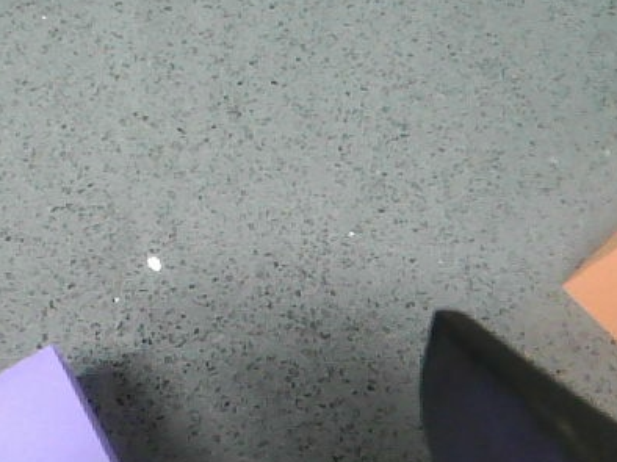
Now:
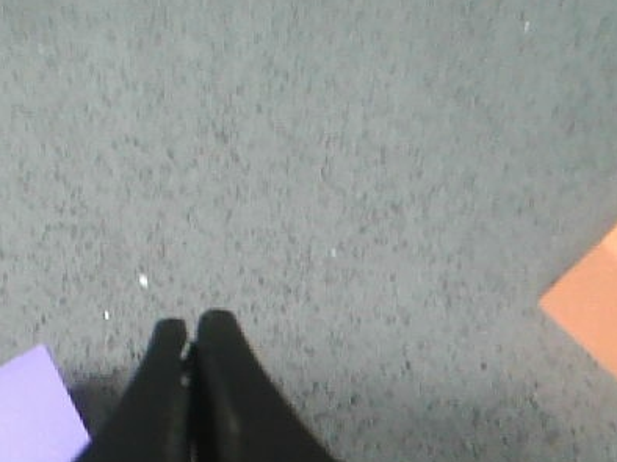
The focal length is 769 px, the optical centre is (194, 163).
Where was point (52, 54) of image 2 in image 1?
[56, 23]
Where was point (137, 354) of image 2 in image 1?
[148, 340]
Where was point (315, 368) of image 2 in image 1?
[331, 354]
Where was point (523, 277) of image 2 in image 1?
[549, 261]
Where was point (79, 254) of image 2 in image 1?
[87, 236]
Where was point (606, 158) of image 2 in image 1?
out of view
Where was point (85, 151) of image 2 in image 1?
[92, 127]
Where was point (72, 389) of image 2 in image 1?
[82, 376]
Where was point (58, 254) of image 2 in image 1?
[66, 236]
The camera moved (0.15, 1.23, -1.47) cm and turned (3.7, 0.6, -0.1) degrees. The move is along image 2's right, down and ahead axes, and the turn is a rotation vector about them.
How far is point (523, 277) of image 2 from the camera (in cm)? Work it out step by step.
Same point in image 1: (549, 261)
Lens distortion: small
With the camera's turn undone = (549, 261) rotated by (-3.7, -0.6, 0.1) degrees = (543, 312)
Parallax in y = 312 - 277 = 35 px
Pixels from centre = 312 - 163 = 149 px
Depth = (focal length · move down - pixels from centre · move ahead) / parallax = (769 · 1.23 - 149 · (-1.47)) / 35 = (945.87 - (-219.03)) / 35 = 1164.9 / 35 = 33.3 cm
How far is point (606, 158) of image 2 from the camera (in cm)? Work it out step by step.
Same point in image 1: out of view, so can't triangulate
Estimated depth ≈ 36.5 cm
